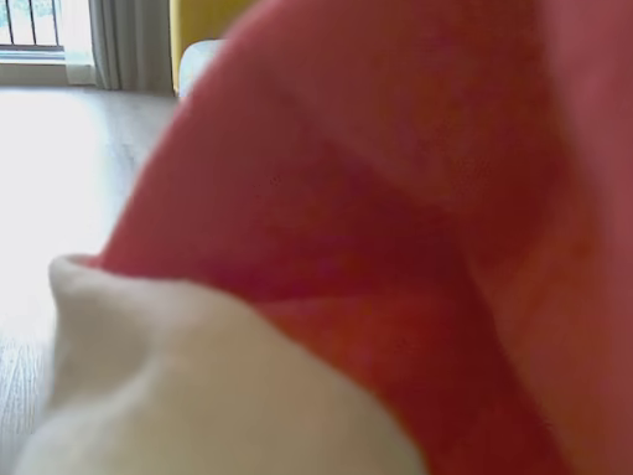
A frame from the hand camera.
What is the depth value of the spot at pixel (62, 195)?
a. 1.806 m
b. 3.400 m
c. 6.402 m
a.

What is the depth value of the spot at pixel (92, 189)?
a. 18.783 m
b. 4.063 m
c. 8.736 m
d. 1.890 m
d.

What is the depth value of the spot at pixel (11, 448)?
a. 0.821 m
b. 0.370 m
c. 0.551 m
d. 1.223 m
a.

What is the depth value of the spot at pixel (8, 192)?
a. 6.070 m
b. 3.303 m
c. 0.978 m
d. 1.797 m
d.

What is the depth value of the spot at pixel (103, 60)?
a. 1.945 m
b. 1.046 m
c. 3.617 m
c.

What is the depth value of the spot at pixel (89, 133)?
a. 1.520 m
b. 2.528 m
b.

